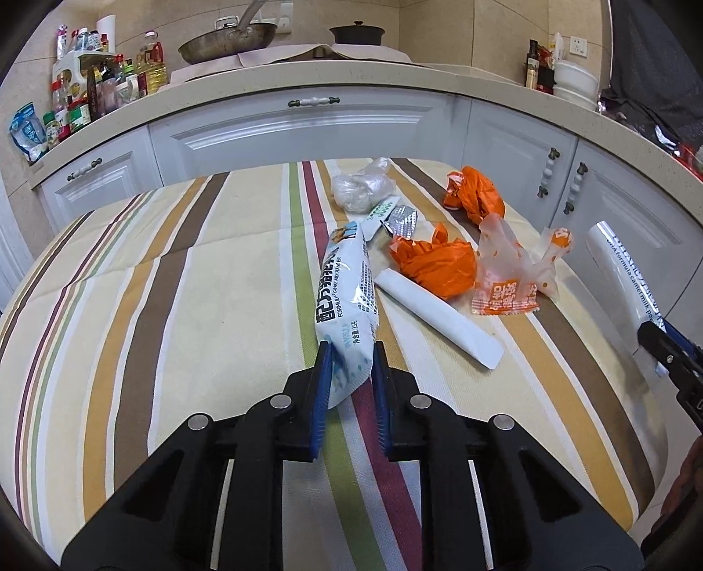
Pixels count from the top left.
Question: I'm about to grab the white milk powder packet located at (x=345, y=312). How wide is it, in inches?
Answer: 1.3 inches.

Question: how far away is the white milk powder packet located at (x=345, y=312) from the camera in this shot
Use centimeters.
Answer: 13.4 centimeters.

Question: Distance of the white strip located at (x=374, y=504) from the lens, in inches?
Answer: 3.5 inches.

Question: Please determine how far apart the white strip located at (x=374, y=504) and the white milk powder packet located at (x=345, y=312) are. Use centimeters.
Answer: 9.5 centimeters.

